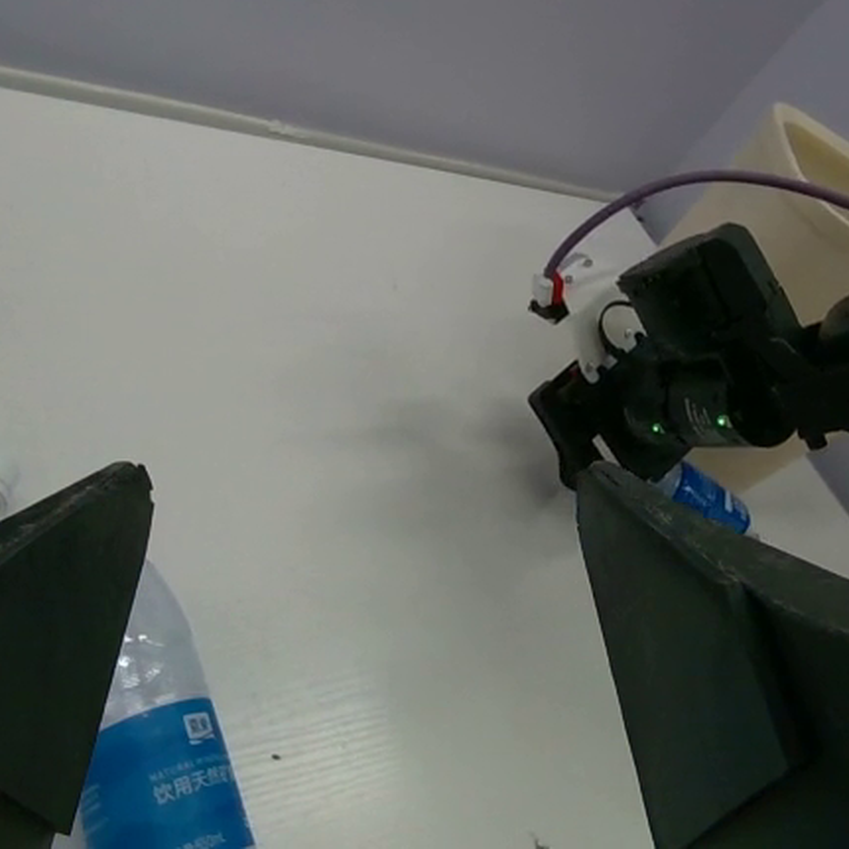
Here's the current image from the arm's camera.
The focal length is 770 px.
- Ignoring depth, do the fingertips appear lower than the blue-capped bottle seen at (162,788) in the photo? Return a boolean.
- false
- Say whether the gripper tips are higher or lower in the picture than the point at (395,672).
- higher
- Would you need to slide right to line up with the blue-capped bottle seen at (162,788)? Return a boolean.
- false
